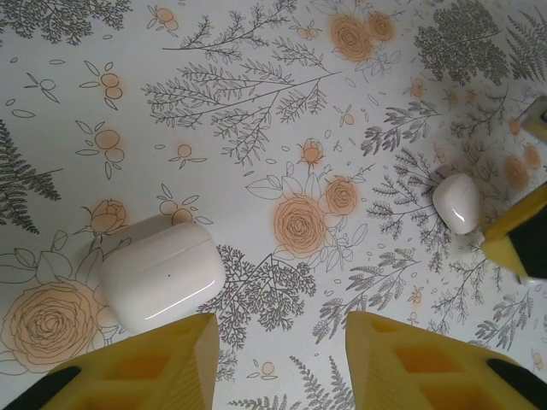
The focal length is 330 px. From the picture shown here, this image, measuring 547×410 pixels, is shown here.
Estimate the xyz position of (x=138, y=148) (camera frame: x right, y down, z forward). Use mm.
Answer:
(-81, -33, 194)

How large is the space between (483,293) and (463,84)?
206mm

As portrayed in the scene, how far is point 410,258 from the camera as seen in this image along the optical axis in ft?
0.850

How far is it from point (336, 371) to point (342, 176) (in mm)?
134

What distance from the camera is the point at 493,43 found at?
1.230 ft

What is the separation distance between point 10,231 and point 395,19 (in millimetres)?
344

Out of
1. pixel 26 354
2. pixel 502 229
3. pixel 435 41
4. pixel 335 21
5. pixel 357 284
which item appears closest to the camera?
pixel 26 354

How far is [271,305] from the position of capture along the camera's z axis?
0.206 meters

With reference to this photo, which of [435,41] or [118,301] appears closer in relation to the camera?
[118,301]

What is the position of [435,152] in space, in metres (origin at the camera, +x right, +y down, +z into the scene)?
(0.142, -0.048, 0.296)

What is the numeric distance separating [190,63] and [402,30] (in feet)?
0.705

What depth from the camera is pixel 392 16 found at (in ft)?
1.025

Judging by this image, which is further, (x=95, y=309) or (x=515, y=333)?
(x=515, y=333)

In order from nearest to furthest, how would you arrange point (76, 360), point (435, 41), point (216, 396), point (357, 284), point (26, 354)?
point (76, 360) < point (26, 354) < point (216, 396) < point (357, 284) < point (435, 41)

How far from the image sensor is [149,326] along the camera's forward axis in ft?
0.538

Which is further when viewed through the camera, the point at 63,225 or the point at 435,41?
the point at 435,41

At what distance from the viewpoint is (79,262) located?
0.170 meters

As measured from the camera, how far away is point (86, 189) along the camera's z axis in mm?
178

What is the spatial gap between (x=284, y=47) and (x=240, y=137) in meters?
0.087

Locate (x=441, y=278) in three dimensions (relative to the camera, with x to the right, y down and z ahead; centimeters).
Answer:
(13.3, 5.9, 26.8)

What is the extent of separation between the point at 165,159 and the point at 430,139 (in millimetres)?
229

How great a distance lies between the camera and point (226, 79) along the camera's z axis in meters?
0.227

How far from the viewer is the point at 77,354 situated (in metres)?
0.162
